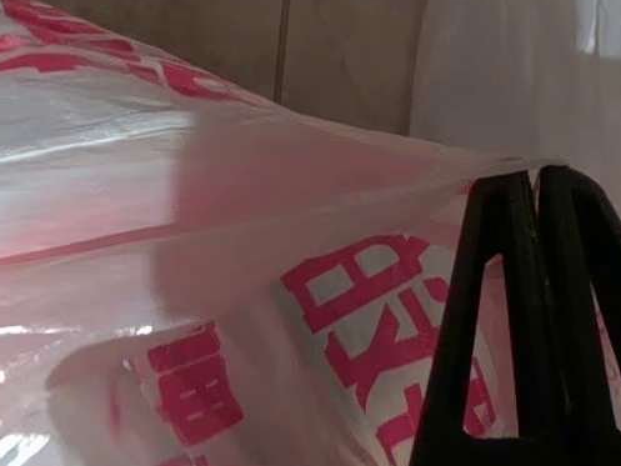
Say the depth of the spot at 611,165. 274 millimetres
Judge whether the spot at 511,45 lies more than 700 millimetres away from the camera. no
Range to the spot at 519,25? 306 millimetres
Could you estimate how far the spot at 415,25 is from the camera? 375 millimetres
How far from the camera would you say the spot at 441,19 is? 356 millimetres
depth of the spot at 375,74 382 millimetres
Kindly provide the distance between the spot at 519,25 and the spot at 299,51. 117 millimetres
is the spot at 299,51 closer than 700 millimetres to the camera yes
